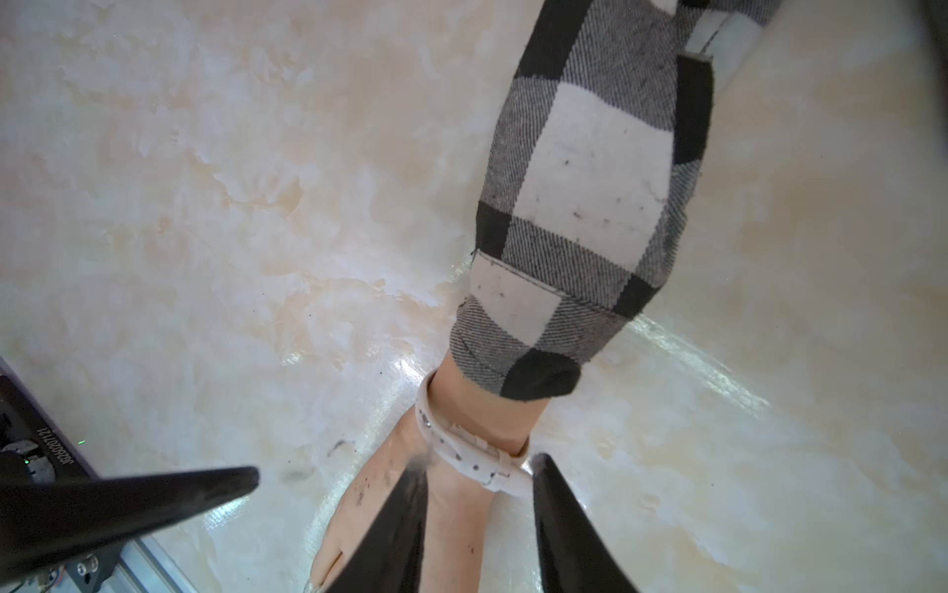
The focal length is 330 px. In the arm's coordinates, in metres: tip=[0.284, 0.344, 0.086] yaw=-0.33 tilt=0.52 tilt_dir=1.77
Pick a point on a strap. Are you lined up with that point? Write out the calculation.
Strap: at (489, 470)
Where the gripper would land: (493, 443)
Gap right in the image: about -0.001 m
Gap up in the image: about -0.009 m
Image right, in the arm's axes = (cos(yaw), sin(yaw)) = (cos(-0.33), sin(-0.33)) = (0.946, -0.324)
Image up, in the arm's axes = (-sin(yaw), cos(yaw)) = (0.324, 0.946)
Move = gap right * image right + gap up * image up = -0.001 * (0.946, -0.324) + (-0.009) * (0.324, 0.946) = (-0.004, -0.008) m
New position = tip + move = (0.284, 0.344) + (-0.004, -0.008) = (0.280, 0.336) m
Distance to move = sqrt((-0.004)^2 + (-0.008)^2) = 0.009 m
Lined up (within 0.02 m)? 0.009 < 0.02, so yes
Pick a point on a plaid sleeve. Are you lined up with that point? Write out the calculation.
Plaid sleeve: at (600, 134)
Where the gripper would land: (493, 443)
Gap right in the image: about 0.033 m
Gap up in the image: about 0.089 m
Image right, in the arm's axes = (cos(yaw), sin(yaw)) = (cos(-0.33), sin(-0.33)) = (0.946, -0.324)
Image up, in the arm's axes = (-sin(yaw), cos(yaw)) = (0.324, 0.946)
Move = gap right * image right + gap up * image up = 0.033 * (0.946, -0.324) + 0.089 * (0.324, 0.946) = (0.060, 0.074) m
New position = tip + move = (0.284, 0.344) + (0.060, 0.074) = (0.344, 0.418) m
Distance to move = sqrt(0.060^2 + 0.074^2) = 0.095 m
Lined up (within 0.02 m)? 0.095 >= 0.02, so no
